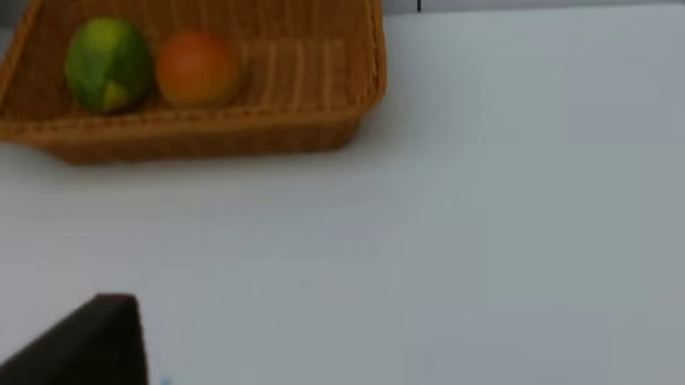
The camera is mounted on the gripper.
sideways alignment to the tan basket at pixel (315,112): Left: 0.056 metres.
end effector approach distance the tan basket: 0.420 metres.
